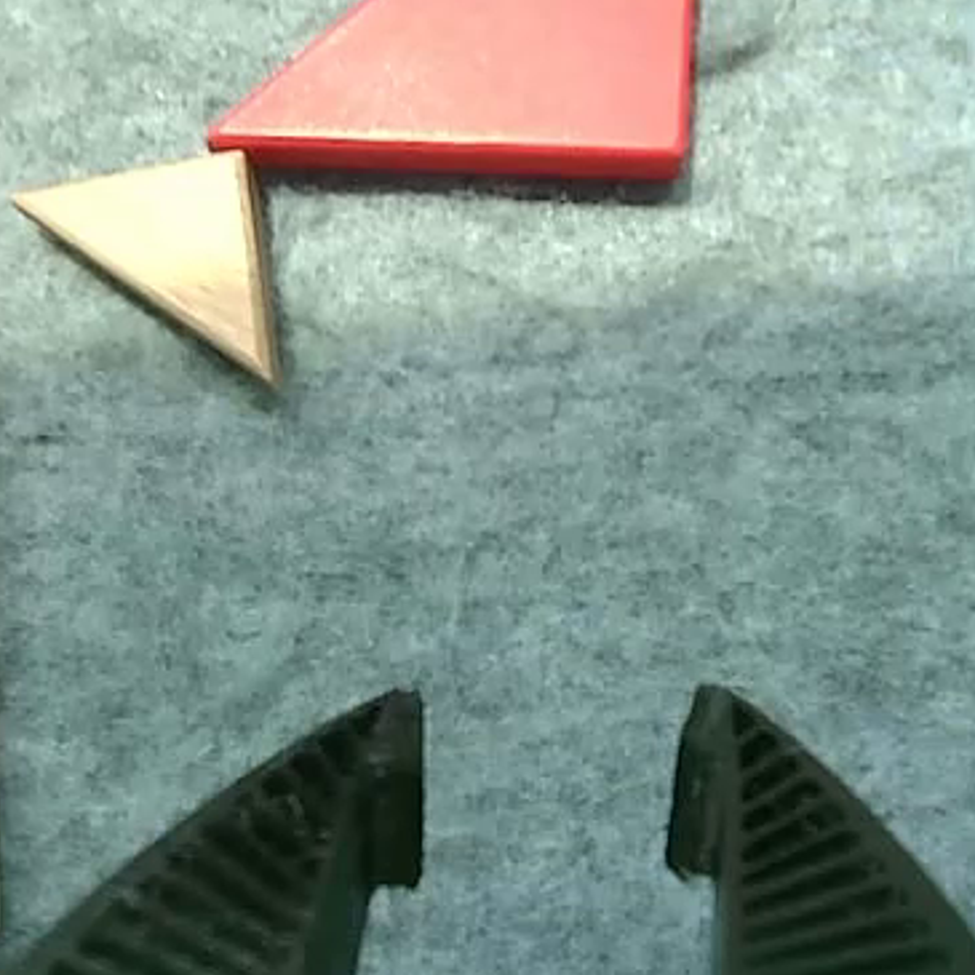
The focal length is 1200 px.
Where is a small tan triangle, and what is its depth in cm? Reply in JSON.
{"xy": [177, 241], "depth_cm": 16.8}
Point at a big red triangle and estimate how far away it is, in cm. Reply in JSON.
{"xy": [519, 33], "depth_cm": 17.1}
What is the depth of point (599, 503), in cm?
16.9
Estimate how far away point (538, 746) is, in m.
0.17
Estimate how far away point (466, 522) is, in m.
0.17
